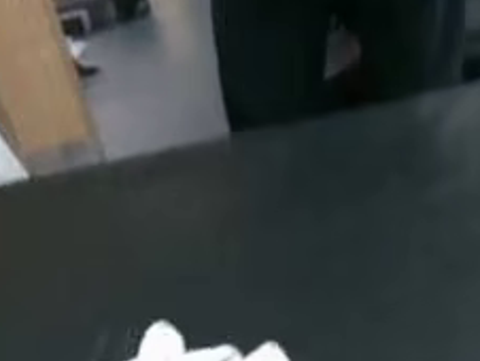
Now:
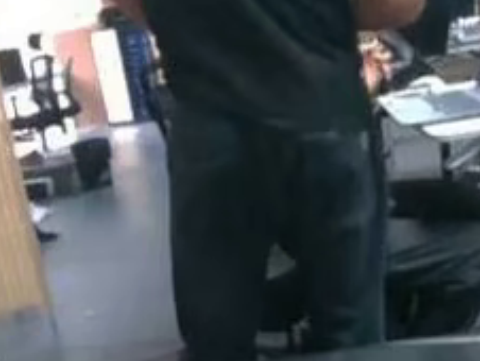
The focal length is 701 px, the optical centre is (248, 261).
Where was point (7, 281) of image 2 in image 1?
[47, 111]
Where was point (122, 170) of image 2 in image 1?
out of view
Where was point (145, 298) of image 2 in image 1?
[194, 124]
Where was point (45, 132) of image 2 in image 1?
out of view
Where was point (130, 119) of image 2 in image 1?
out of view
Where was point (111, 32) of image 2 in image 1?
out of view
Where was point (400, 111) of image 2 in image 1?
out of view
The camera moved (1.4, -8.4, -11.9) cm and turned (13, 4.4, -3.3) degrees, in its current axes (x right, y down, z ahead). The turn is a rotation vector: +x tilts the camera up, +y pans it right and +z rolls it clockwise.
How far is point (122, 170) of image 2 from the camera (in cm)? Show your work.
In image 1: out of view, so can't triangulate
Depth: about 555.6 cm
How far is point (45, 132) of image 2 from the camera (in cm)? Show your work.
In image 1: out of view, so can't triangulate
Depth: about 637.3 cm
